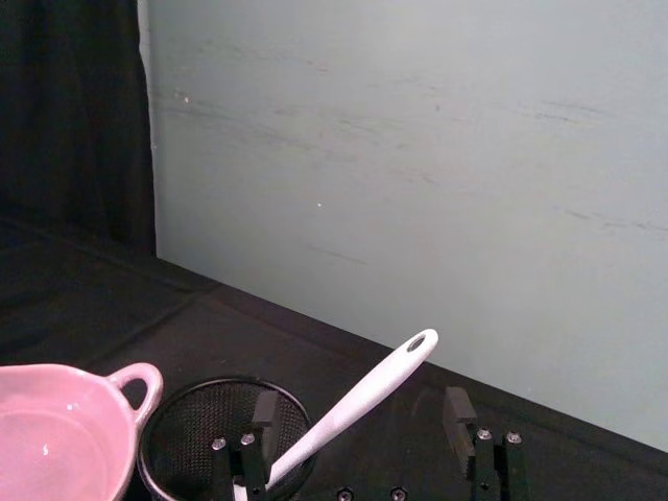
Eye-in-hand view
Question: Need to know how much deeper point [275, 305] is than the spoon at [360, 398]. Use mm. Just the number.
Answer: 317

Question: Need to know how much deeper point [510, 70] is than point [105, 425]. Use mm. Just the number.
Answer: 331

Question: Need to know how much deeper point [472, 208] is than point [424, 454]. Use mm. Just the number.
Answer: 338

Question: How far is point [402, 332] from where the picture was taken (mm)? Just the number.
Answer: 814

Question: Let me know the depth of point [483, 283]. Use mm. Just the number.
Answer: 719

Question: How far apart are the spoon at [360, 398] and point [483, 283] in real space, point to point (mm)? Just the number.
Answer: 585

